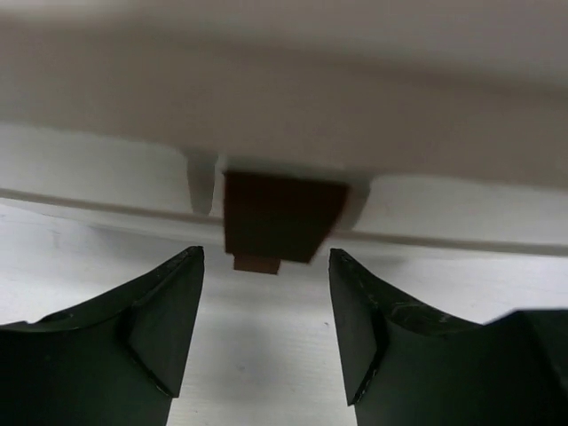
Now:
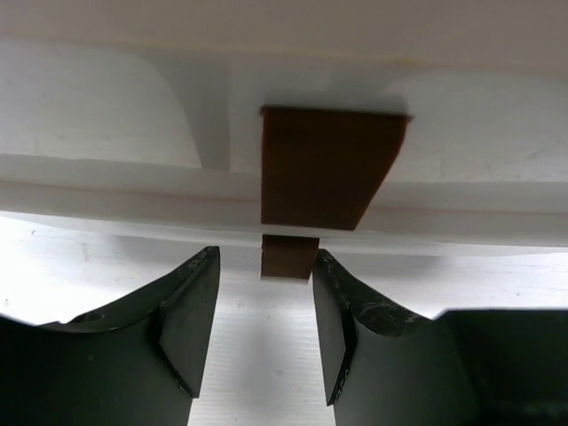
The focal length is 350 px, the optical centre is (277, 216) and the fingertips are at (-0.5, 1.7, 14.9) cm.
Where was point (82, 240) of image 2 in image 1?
[53, 227]
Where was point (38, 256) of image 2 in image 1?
[6, 240]
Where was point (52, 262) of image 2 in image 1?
[19, 247]
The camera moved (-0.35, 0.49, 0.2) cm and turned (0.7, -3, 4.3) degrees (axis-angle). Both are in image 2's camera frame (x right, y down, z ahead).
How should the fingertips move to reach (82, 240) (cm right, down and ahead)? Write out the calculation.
Same point in image 1: (53, 227)
Lens distortion: small
Corrected for the turn = (53, 227) rotated by (-0.7, 3, -4.3) degrees = (79, 246)
Shift in y = 246 - 240 = 6 px, too small to triangulate
Depth by eye ~ 25.5 cm
Right of the camera ~ -14.4 cm
Down from the camera ~ 1.7 cm
From the fingertips = (right, down, depth) - fingertips = (-14.4, 1.7, 25.5) - (-0.5, 1.7, 14.9) = (-13.9, 0.0, 10.6) cm
Between the fingers? no
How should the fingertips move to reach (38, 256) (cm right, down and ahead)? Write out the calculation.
Same point in image 1: (6, 240)
Lens distortion: small
Corrected for the turn = (6, 240) rotated by (-0.7, 3, -4.3) degrees = (36, 262)
Shift in y = 262 - 256 = 6 px, too small to triangulate
Depth by eye ~ 25.3 cm
Right of the camera ~ -17.5 cm
Down from the camera ~ 2.9 cm
From the fingertips = (right, down, depth) - fingertips = (-17.5, 2.9, 25.3) - (-0.5, 1.7, 14.9) = (-17.0, 1.2, 10.4) cm
Between the fingers? no
